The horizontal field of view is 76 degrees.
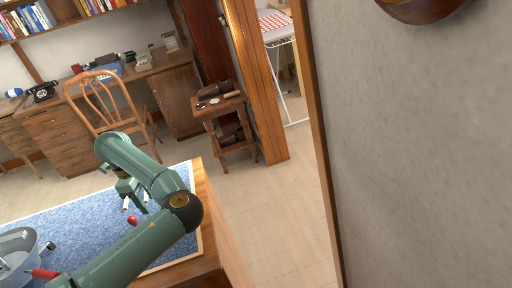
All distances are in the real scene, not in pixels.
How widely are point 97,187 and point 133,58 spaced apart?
4.125 feet

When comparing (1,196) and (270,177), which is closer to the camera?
(270,177)

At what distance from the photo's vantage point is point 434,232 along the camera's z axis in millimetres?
474

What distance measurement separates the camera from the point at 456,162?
37.3 cm

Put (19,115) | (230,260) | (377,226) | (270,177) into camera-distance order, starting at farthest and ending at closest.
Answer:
(19,115) > (270,177) > (230,260) > (377,226)

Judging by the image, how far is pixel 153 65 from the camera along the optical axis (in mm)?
2883

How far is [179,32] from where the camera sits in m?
3.285

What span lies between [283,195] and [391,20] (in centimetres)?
196.7

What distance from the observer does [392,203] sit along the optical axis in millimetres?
582

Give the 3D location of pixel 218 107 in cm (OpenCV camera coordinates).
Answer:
(-25.9, -25.2, 226.9)

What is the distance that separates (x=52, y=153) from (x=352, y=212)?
9.657 ft

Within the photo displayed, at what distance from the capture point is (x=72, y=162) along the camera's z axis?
3026 millimetres

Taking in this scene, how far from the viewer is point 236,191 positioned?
2452 millimetres

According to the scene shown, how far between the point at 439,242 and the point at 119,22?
3.374 metres

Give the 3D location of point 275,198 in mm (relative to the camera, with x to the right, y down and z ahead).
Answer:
(136, 381, 2296)

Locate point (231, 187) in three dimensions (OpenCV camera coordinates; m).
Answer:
(-0.186, 0.331, 2.502)

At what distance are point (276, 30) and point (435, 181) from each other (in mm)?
2235

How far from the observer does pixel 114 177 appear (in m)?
3.003

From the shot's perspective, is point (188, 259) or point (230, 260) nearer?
point (188, 259)

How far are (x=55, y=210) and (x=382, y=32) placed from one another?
3.994 ft

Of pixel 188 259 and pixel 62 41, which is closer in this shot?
pixel 188 259

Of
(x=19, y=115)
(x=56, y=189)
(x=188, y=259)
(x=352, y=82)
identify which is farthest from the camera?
(x=56, y=189)

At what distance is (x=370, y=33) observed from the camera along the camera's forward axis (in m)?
0.460
